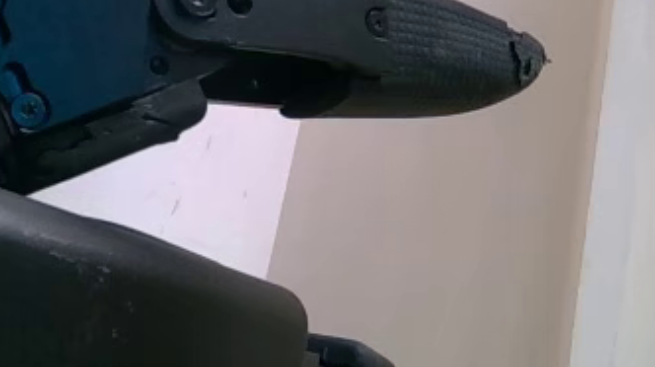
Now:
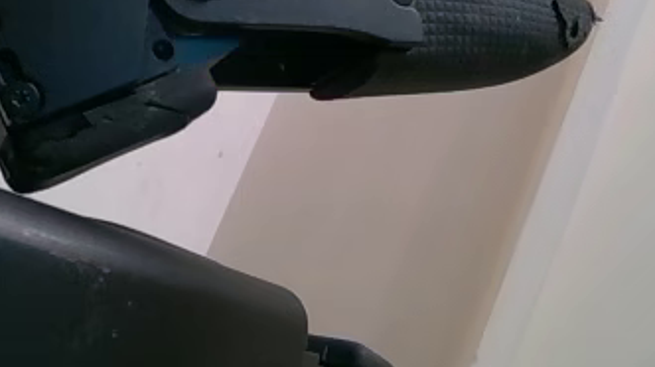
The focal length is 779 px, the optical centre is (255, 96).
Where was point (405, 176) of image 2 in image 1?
[440, 262]
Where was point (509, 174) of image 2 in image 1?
[552, 237]
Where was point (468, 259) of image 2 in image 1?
[529, 339]
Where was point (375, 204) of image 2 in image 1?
[415, 298]
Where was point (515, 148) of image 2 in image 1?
[551, 208]
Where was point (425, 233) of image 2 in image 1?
[476, 320]
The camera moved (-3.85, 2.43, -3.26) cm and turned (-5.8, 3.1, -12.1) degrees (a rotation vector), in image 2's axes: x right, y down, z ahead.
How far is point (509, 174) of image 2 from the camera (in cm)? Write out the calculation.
In image 1: (552, 237)
Lens distortion: small
With the camera's turn undone = (552, 237) rotated by (5.8, -3.1, 12.1) degrees = (474, 208)
Parallax in x = 474 - 509 = -35 px
Pixels from centre = 474 - 255 = 219 px
Depth = (focal length · move right - pixels from centre · move ahead) / parallax = (779 · (-3.85) - 219 · (-3.26)) / (-35) = (-2999.15 - (-713.94)) / (-35) = -2285.21 / (-35) = 65.3 cm
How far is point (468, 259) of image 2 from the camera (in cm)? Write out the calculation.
In image 1: (529, 339)
Lens distortion: small
With the camera's turn undone = (529, 339) rotated by (5.8, -3.1, 12.1) degrees = (430, 297)
Parallax in x = 430 - 468 = -38 px
Pixels from centre = 430 - 255 = 175 px
Depth = (focal length · move right - pixels from centre · move ahead) / parallax = (779 · (-3.85) - 175 · (-3.26)) / (-38) = (-2999.15 - (-570.5)) / (-38) = -2428.65 / (-38) = 63.9 cm
